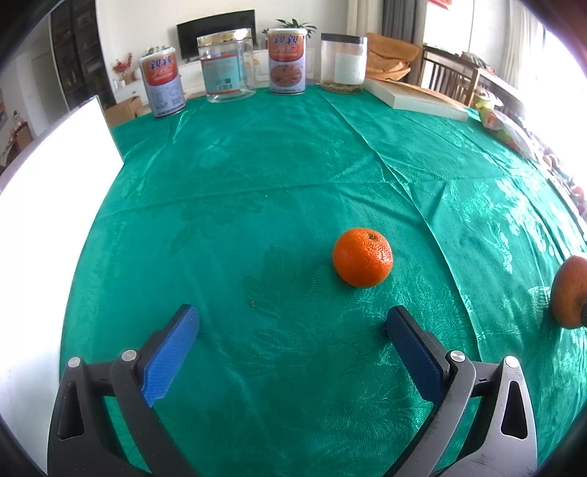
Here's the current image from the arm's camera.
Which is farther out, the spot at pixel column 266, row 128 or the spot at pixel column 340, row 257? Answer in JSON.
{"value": "spot at pixel column 266, row 128"}
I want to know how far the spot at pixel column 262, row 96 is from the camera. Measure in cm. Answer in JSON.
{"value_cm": 32.1}
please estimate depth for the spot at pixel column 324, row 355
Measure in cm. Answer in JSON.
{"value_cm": 10.2}
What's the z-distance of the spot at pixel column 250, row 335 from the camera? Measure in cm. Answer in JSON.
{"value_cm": 10.8}
